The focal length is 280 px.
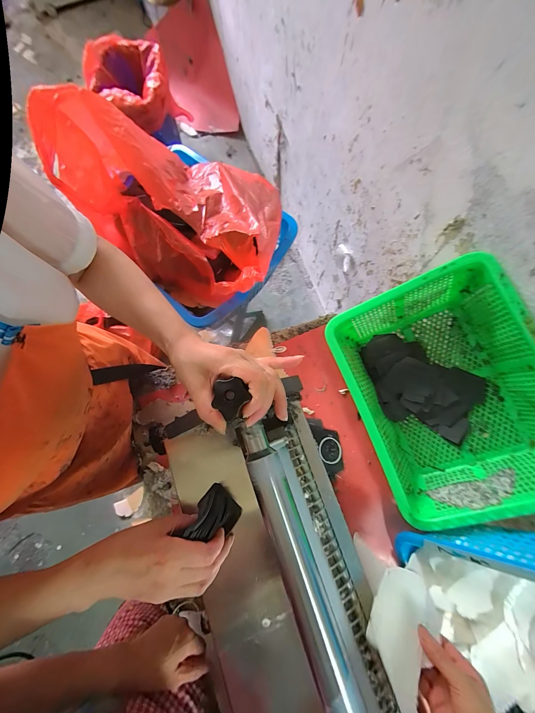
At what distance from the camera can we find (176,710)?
0.38 m

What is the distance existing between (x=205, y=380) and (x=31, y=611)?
0.846 ft

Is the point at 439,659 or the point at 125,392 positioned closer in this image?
the point at 439,659

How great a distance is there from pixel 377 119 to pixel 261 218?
298 mm

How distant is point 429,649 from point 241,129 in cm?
174.3

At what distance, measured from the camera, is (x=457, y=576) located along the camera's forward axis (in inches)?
17.06

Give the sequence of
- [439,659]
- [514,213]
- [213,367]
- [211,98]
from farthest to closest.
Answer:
[211,98], [514,213], [439,659], [213,367]

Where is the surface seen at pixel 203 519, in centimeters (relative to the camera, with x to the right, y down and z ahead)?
(-7.0, 17.9, 30.4)

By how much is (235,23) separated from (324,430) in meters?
1.24

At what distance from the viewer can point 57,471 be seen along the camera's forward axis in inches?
12.58

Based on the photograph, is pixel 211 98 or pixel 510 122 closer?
pixel 510 122

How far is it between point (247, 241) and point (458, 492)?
23.10 inches

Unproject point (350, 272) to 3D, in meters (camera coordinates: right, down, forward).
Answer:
(0.281, -0.286, 0.939)

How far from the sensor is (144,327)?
331mm

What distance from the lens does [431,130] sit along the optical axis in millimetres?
462

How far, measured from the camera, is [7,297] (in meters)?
0.21

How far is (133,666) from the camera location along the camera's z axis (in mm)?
357

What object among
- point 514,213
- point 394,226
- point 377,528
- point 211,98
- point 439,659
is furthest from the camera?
point 211,98

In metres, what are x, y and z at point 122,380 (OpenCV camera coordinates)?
(-0.248, 0.041, 0.474)

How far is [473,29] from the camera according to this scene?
0.32m

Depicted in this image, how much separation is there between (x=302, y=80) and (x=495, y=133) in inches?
22.49

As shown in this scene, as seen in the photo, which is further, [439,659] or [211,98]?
[211,98]

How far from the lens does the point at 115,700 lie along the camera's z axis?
0.34 m
